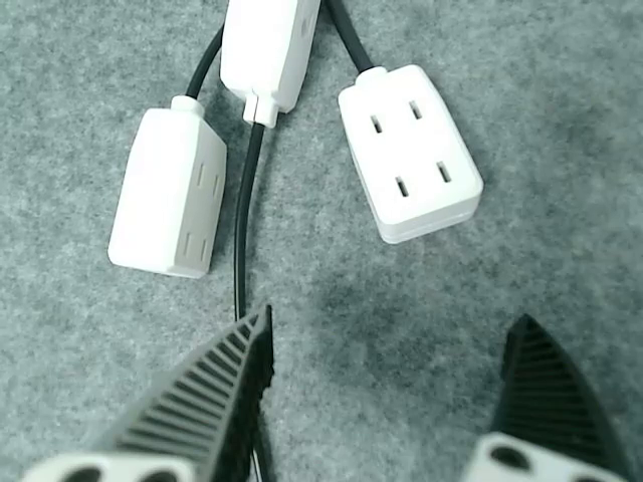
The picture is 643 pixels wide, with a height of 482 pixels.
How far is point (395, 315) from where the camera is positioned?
0.15m

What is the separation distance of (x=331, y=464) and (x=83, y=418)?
8.7 cm

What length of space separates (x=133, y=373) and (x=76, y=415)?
2.5 cm

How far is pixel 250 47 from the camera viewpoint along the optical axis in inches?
5.27

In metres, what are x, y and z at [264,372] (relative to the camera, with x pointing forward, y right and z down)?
(0.113, -0.014, 0.032)

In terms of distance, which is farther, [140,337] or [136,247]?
[140,337]

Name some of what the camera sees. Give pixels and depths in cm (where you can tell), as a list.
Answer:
- black cord (242, 231)
- white block (266, 45): 13.3 cm
- grey carpet (563, 231): 14.3 cm
- white outlet socket (411, 151): 12.8 cm

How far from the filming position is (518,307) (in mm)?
142

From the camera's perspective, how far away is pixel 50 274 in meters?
0.17

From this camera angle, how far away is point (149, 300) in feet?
0.52

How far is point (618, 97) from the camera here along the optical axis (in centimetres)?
14.6

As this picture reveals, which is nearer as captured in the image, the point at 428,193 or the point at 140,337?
the point at 428,193

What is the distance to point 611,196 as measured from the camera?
0.14 m

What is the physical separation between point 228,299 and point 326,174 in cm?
5.5

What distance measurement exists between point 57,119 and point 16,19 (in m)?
0.05

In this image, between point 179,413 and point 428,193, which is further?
point 428,193

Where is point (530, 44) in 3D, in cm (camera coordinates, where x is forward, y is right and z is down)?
(15.1, 7.0, -6.6)

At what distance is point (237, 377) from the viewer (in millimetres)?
96
